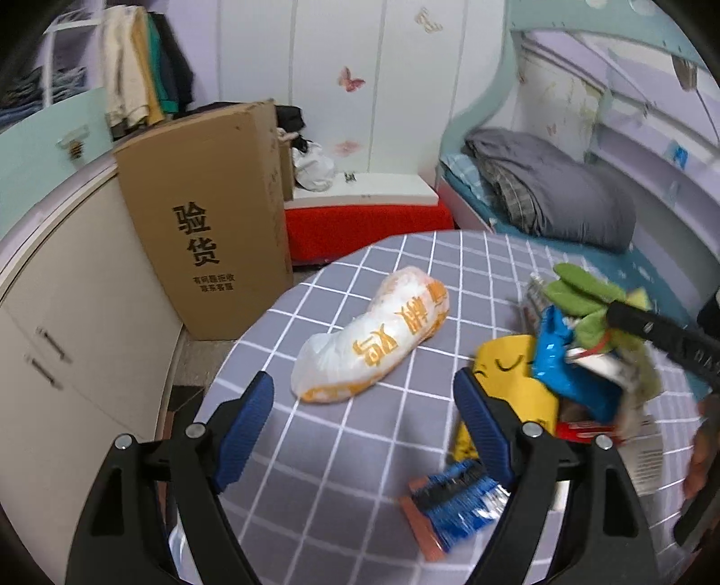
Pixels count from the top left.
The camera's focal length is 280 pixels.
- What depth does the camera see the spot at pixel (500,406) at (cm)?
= 8.2
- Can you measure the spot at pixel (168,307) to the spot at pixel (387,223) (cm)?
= 96.3
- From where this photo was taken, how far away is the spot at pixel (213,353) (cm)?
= 97.8
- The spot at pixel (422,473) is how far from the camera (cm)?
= 14.0
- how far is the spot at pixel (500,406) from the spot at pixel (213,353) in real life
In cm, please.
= 111.8
